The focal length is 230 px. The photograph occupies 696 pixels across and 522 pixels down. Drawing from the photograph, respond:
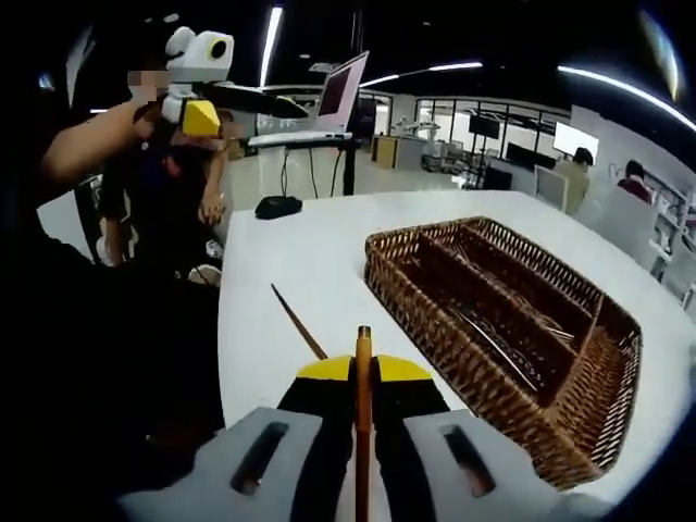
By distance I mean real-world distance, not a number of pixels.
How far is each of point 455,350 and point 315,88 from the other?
262.76 inches

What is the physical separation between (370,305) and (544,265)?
0.915ft

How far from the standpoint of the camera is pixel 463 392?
0.147m

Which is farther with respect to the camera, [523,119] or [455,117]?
[455,117]

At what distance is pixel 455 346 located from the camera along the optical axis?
0.156m

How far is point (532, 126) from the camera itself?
3.358 metres

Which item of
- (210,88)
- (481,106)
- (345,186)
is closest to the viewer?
(210,88)

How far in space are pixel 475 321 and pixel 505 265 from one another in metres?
0.107

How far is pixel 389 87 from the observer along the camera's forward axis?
487.3cm

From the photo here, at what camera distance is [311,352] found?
0.602ft

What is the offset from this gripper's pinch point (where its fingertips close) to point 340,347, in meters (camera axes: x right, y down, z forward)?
(-0.028, 0.027, 0.064)

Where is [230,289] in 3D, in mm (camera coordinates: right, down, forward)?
(-154, 42, 238)

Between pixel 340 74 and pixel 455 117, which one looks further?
pixel 455 117

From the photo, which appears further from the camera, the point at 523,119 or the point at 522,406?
the point at 523,119

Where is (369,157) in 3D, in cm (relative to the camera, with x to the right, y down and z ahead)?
(22.0, -235.8, 523.0)

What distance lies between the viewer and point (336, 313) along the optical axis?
229 millimetres

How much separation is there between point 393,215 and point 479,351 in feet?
1.191

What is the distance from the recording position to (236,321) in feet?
0.652

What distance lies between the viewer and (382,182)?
366.0 cm

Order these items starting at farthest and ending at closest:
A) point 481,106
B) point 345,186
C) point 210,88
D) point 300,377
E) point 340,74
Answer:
point 481,106, point 345,186, point 340,74, point 210,88, point 300,377

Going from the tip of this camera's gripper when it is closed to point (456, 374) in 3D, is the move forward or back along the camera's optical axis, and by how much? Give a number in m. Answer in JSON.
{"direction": "forward", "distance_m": 0.027}

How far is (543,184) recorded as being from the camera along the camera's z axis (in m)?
1.542

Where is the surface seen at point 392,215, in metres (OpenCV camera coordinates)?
(0.066, -0.079, 0.467)

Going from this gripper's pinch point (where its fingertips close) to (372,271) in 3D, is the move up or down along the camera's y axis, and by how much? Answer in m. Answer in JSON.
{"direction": "up", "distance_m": 0.036}

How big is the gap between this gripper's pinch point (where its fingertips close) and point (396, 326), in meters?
0.097

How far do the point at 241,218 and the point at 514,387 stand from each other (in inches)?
19.47

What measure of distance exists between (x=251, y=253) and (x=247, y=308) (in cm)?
11.6
